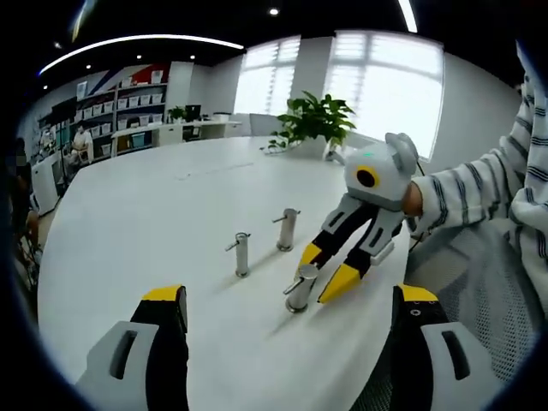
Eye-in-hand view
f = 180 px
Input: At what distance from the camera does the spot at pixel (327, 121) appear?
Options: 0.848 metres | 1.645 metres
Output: 0.848 metres
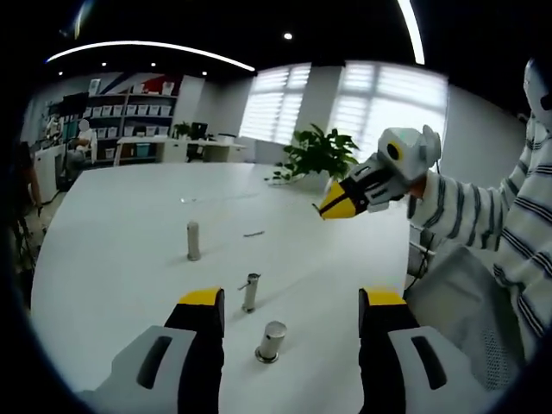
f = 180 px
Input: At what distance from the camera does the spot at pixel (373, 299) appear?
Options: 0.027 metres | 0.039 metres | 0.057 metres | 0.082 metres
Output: 0.082 metres
